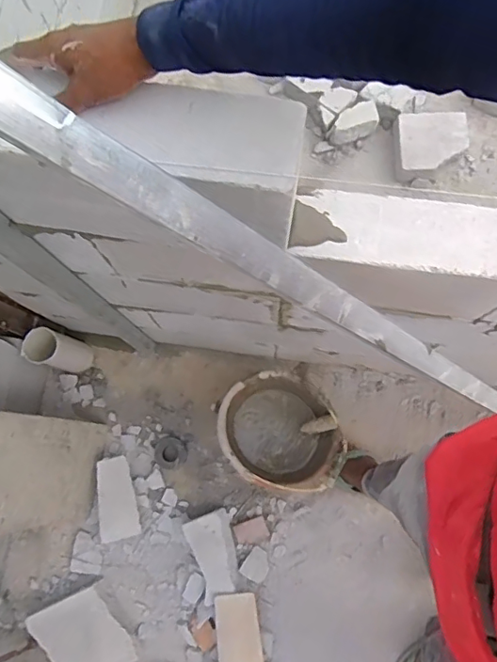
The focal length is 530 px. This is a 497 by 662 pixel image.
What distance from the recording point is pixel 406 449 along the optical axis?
4.476 ft

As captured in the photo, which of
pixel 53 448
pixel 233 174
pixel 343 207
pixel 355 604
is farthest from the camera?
pixel 355 604

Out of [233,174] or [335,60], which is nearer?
[335,60]

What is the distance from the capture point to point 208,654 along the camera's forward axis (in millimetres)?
1265

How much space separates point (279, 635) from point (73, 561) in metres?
0.532

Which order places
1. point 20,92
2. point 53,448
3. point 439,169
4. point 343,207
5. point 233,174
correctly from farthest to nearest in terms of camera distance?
1. point 439,169
2. point 53,448
3. point 343,207
4. point 233,174
5. point 20,92

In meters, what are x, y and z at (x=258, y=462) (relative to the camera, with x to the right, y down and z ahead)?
(0.023, 0.307, 1.228)

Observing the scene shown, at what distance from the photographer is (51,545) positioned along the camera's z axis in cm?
132.0

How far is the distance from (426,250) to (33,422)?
0.839 metres

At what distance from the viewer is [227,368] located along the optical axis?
55.96 inches

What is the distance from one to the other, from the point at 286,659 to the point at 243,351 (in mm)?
750

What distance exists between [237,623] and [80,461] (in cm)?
52.4

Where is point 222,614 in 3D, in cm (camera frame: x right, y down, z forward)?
(-5.9, 64.3, 119.1)

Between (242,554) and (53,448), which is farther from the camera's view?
(242,554)

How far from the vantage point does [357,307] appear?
1.800 feet

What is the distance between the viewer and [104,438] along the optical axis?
1.350 metres

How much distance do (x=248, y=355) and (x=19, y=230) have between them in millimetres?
810

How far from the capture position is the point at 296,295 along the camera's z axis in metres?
0.485

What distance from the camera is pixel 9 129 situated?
287mm

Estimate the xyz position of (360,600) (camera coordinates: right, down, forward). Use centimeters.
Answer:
(27.8, 66.7, 130.1)

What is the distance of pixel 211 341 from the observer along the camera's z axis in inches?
52.01

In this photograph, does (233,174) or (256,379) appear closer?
(233,174)

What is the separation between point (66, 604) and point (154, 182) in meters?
1.203
